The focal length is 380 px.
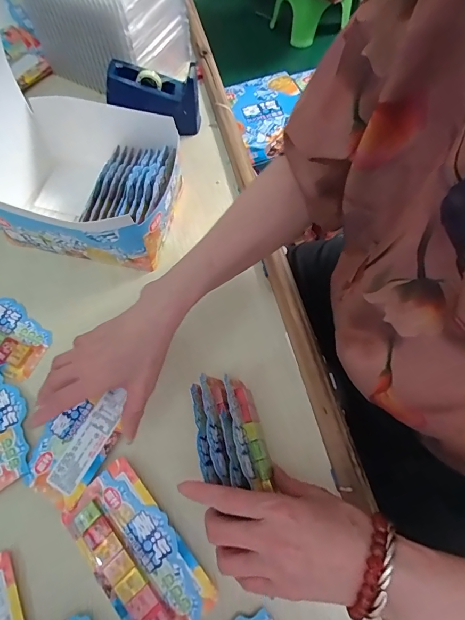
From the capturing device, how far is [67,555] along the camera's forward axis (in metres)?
0.344

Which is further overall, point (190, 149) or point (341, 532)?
point (190, 149)

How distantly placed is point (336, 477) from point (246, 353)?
0.153m

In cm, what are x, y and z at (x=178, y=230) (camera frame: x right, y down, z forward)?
(-7.7, -10.9, 51.6)

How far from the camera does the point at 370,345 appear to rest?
1.028 feet

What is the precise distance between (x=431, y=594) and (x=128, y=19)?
0.657m

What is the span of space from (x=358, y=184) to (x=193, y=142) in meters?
0.368

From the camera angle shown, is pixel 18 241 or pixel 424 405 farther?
pixel 18 241

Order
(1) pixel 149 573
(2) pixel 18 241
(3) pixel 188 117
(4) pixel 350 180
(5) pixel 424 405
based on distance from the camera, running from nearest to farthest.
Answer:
(5) pixel 424 405 → (4) pixel 350 180 → (1) pixel 149 573 → (2) pixel 18 241 → (3) pixel 188 117

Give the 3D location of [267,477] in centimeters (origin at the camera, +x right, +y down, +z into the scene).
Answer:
(2.9, 15.0, 34.6)

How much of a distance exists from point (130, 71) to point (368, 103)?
1.361 ft

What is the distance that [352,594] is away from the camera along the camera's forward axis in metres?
0.261

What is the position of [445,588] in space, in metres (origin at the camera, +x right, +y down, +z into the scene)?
(0.129, 0.171, 0.246)

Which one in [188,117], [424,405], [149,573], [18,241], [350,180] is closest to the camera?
[424,405]

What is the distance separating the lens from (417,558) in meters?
0.257

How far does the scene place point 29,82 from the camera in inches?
24.11

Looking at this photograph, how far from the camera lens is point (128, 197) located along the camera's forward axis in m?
0.438

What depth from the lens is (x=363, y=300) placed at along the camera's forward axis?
0.294 metres

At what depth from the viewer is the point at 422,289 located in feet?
0.850

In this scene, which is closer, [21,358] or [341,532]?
[341,532]

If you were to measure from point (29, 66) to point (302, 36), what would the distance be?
142.2 cm

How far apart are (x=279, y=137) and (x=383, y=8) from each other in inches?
15.82

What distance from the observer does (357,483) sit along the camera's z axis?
36.4 centimetres
